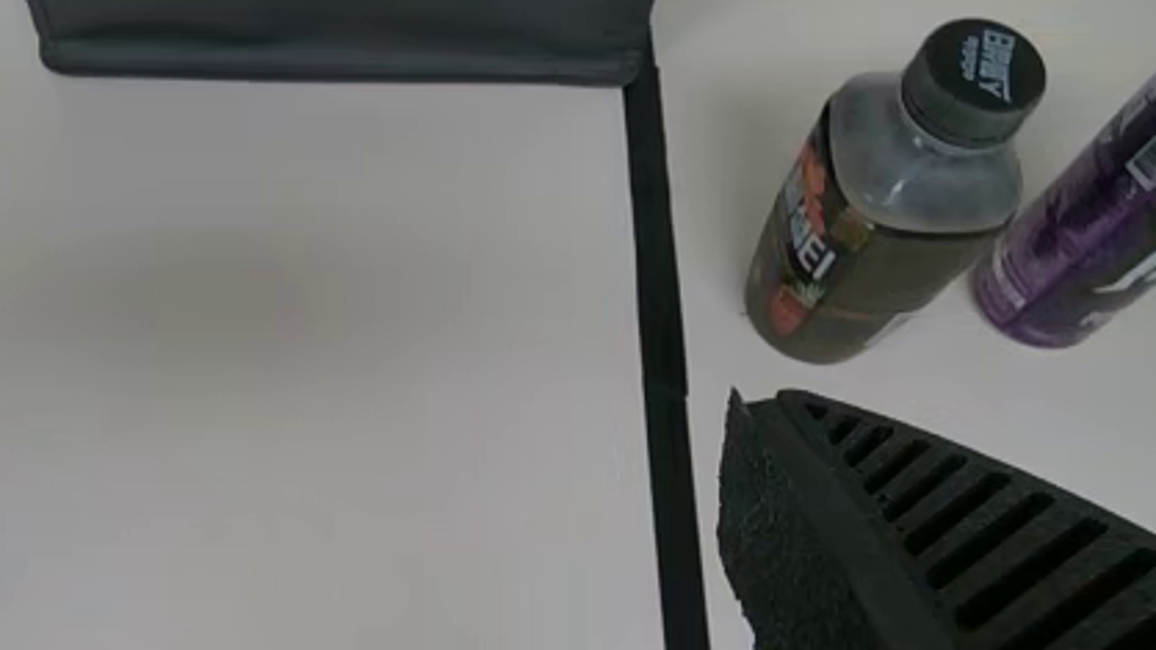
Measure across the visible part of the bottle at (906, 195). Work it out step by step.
Actual size: about 7.2 cm
Edge pixels: (808, 144), (991, 240)
Size in pixels = sqrt((991 - 808)^2 + (240 - 144)^2) = 207 px
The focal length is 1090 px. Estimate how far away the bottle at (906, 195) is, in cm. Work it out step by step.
Distance from the camera = focal length * actual size / size in pixels = 1090 * 7.2 / 207 = 37.9 cm
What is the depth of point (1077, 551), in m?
0.084
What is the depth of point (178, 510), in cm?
44.8
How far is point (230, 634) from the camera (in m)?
0.427
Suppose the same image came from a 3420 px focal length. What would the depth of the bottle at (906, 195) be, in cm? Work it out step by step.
Distance from the camera = focal length * actual size / size in pixels = 3420 * 7.2 / 207 = 119.0 cm
